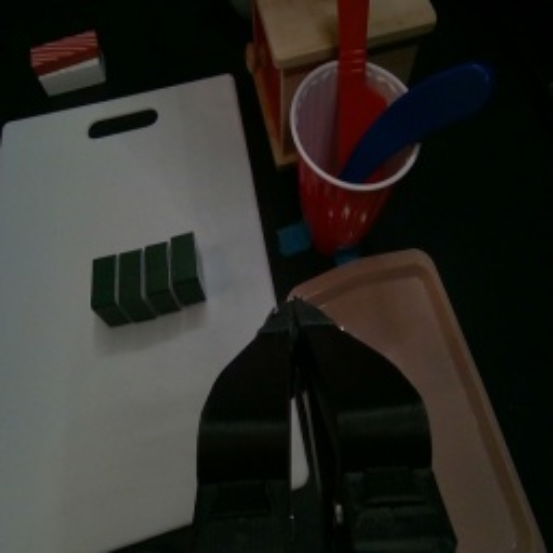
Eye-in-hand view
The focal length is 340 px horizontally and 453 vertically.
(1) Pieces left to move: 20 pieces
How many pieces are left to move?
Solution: 20 pieces
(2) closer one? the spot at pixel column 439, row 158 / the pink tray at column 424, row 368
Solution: the pink tray at column 424, row 368
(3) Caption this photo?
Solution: A dark gripper hovers near a white board with green pieces, a tray and a cup of utensils.
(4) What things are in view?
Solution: White board, green pieces, red-and-white piece, cup with utensils, wooden object, tray, gripper
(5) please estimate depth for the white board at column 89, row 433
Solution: Its depth is about 28.2 centimetres.
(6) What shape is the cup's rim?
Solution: Round
